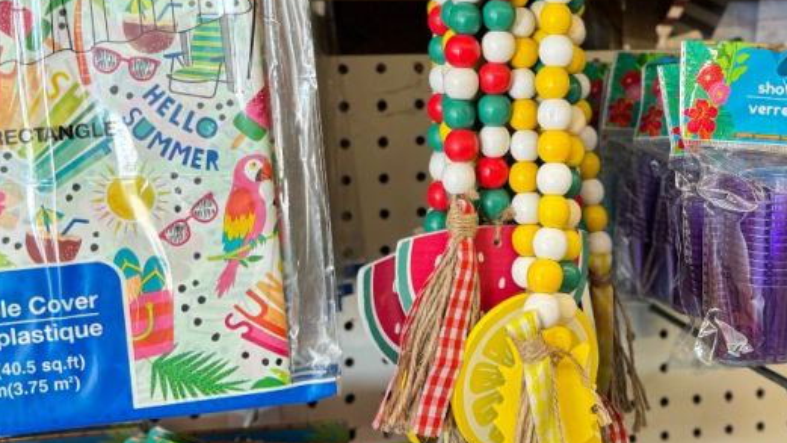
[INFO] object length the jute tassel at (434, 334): 4.8 inches
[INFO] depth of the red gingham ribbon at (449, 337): 26.8 inches
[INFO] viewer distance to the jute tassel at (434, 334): 27.0 inches
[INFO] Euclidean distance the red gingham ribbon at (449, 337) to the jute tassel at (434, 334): 0.3 inches
